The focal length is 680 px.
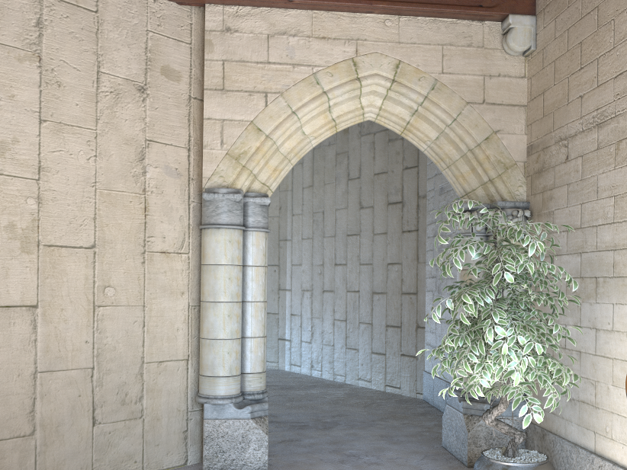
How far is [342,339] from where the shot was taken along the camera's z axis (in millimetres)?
8098

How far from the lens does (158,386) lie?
4.13 meters

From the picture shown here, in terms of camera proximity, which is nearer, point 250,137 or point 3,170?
point 3,170

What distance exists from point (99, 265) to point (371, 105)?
80.5 inches

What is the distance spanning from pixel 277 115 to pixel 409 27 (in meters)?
1.06

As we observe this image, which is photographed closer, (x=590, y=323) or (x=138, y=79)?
(x=590, y=323)

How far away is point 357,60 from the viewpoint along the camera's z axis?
4.44 metres

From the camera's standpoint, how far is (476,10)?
14.5 feet

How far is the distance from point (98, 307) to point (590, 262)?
9.01ft

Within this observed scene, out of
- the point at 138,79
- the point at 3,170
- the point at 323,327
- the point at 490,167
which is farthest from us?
the point at 323,327

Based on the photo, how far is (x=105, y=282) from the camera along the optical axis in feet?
12.8

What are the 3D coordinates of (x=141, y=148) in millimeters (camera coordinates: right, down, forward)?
(-1036, -517, 4134)

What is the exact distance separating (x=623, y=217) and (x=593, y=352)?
75cm

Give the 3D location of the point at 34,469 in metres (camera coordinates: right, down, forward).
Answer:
(-1.48, 1.25, 3.55)

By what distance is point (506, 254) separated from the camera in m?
3.06

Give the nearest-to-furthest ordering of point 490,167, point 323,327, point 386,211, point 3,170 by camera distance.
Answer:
point 3,170 < point 490,167 < point 386,211 < point 323,327

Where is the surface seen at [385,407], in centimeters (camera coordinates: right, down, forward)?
(69, 166, 637)

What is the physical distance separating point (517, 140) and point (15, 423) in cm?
347

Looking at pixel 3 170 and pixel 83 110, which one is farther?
pixel 83 110

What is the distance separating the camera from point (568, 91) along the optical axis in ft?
12.9

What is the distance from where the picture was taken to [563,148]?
398cm

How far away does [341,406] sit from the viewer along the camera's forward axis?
6433 mm

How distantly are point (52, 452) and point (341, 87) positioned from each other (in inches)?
109
